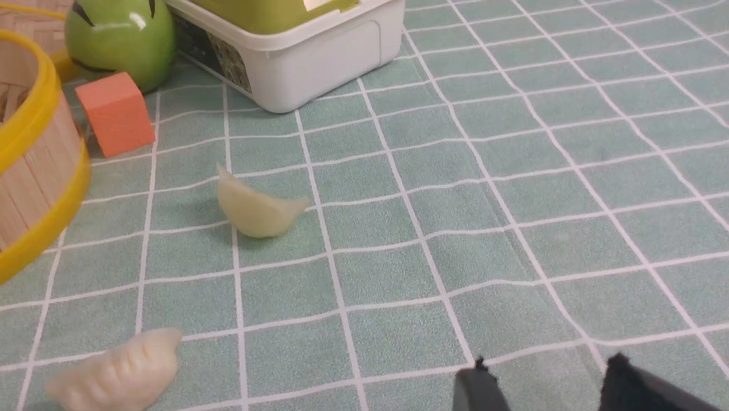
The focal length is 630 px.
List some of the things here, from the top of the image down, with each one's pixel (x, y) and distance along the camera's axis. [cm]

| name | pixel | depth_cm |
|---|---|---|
| green mango | [103, 38] | 41.6 |
| white plastic container | [282, 72] | 39.2 |
| orange block | [114, 107] | 39.0 |
| beige ginger piece | [255, 213] | 31.8 |

